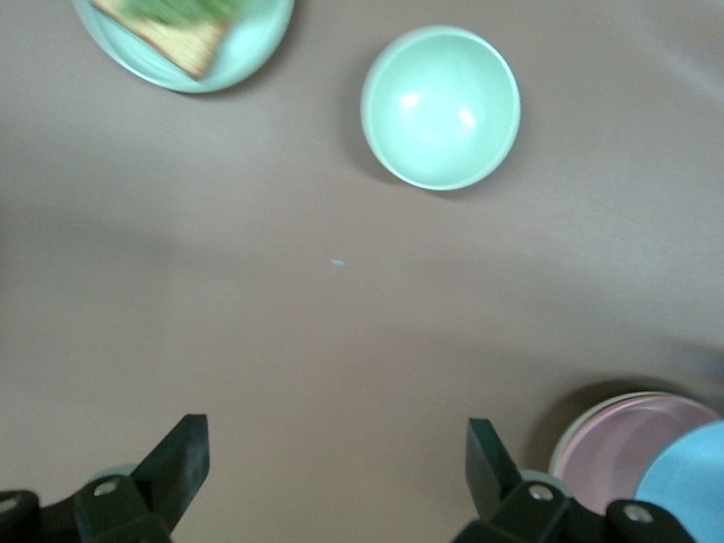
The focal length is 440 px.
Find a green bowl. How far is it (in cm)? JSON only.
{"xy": [441, 108], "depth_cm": 41.8}
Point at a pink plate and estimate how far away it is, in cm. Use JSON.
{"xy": [628, 454], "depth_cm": 47.6}
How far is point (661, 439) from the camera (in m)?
0.470
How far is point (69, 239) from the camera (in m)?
0.461
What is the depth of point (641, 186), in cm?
43.9
